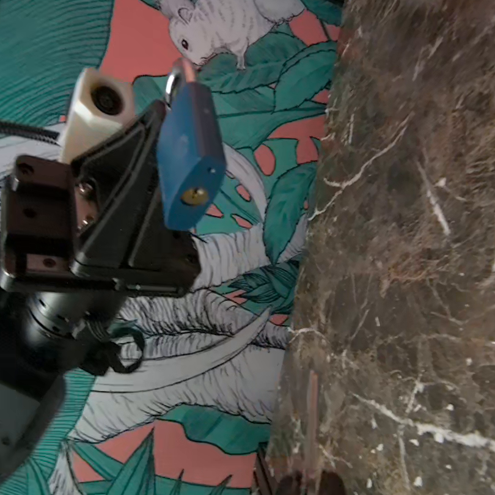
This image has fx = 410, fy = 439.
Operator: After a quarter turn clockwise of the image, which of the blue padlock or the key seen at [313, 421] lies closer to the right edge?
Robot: the blue padlock
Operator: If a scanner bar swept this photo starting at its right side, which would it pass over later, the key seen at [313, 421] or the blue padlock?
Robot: the blue padlock
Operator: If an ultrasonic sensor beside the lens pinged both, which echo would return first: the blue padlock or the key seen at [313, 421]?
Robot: the blue padlock
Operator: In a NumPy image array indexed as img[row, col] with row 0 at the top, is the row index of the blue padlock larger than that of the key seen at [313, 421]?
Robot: no
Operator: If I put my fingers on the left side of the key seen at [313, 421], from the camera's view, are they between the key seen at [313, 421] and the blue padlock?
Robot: yes
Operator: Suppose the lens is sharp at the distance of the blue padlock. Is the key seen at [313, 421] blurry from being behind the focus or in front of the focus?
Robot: behind the focus
